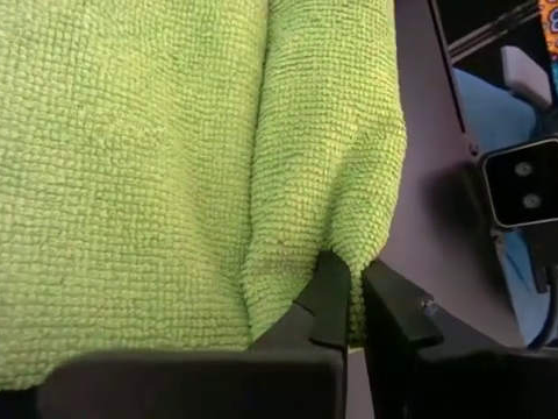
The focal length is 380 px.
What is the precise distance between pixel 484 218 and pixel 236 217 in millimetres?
158

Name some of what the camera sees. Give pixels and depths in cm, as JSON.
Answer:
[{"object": "towel", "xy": [115, 175], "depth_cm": 9.8}]

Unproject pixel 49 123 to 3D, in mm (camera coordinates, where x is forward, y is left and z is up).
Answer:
(93, 53, 20)

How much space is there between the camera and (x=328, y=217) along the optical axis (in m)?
0.11

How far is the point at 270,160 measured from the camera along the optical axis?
0.11 m

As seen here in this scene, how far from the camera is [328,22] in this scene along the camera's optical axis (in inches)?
4.78

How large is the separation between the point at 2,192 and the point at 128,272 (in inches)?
1.20

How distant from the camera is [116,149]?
0.10 metres

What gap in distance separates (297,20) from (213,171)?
5.9 centimetres

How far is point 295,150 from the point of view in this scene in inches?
4.39

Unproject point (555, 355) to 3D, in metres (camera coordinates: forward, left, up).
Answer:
(0.034, -0.027, -0.014)

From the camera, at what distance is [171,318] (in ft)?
0.31

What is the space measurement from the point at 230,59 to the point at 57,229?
0.238ft

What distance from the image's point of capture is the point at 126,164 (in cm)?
10.0

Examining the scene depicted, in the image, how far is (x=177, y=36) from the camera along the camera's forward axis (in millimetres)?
120

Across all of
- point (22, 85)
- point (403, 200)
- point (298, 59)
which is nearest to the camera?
point (22, 85)

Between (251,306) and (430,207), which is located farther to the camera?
(430,207)

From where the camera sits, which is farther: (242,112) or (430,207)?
(430,207)
